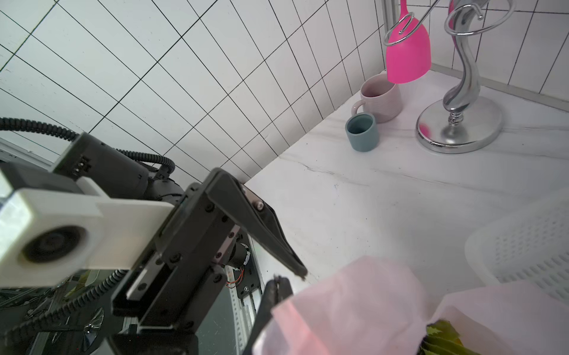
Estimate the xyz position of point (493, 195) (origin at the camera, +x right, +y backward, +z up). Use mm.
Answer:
(402, -367, -31)

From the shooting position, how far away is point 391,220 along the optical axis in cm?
43.4

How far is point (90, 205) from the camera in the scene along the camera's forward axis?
0.325 feet

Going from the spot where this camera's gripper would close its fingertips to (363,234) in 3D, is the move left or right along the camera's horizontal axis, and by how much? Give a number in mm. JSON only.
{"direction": "right", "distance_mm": 197}

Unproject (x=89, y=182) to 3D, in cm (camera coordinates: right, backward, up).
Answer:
(-10.6, -11.3, -0.3)

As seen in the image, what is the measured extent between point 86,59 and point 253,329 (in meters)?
0.612

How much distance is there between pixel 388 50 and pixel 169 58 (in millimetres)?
502

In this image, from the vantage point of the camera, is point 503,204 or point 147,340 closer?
point 147,340

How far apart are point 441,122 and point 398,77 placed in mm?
147

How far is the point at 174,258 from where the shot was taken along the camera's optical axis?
0.459 ft

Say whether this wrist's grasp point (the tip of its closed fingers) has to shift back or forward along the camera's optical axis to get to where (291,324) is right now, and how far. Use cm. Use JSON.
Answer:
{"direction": "back", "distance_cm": 2.9}

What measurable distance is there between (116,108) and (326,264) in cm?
62.6

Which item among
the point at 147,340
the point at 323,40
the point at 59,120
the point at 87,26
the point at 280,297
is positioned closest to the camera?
the point at 280,297

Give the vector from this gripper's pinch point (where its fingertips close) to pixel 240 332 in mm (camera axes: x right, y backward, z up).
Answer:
(-88, -389, -303)

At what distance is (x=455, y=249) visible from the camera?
1.171 ft

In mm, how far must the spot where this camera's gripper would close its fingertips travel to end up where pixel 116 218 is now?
100

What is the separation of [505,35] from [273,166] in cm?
62.3

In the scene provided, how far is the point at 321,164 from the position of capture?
0.610 m

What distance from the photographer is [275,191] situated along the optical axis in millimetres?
658

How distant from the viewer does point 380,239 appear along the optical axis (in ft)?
1.399

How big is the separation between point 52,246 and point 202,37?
0.534 metres

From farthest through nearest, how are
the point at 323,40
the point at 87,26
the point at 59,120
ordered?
1. the point at 323,40
2. the point at 59,120
3. the point at 87,26

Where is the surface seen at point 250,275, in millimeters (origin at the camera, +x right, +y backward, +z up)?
(-68, -537, -246)

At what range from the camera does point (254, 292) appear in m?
0.517

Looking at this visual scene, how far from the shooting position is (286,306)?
0.073m

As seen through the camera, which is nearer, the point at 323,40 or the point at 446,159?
the point at 446,159

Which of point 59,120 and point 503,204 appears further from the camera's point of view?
point 59,120
